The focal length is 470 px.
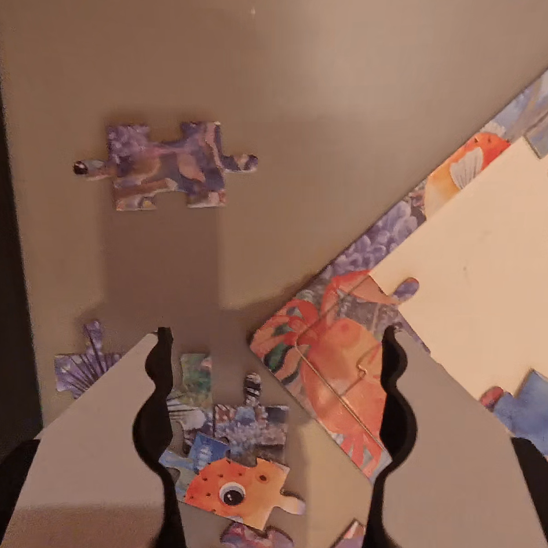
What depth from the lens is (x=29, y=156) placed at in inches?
8.27

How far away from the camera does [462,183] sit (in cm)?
22.4

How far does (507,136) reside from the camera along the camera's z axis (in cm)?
22.7

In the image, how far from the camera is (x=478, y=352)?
220 mm

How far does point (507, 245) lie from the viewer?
0.739 ft

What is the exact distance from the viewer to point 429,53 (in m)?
0.23

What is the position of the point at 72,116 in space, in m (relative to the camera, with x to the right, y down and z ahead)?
(-0.083, -0.061, 0.213)

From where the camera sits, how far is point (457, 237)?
8.78 inches

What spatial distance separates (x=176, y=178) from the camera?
214 millimetres

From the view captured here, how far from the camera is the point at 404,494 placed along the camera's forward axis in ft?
0.24
